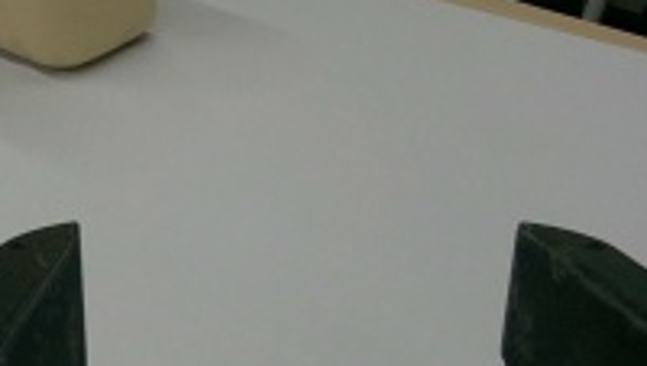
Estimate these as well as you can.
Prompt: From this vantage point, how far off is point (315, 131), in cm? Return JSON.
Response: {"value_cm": 32.5}

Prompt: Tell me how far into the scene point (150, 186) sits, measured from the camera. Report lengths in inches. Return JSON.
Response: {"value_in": 10.8}

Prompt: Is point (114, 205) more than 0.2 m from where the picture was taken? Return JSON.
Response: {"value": true}

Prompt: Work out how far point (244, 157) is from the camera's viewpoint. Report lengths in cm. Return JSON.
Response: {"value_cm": 30.1}

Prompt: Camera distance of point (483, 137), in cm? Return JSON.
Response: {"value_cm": 33.7}

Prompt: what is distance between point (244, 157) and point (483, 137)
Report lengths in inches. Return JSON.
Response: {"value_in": 4.4}

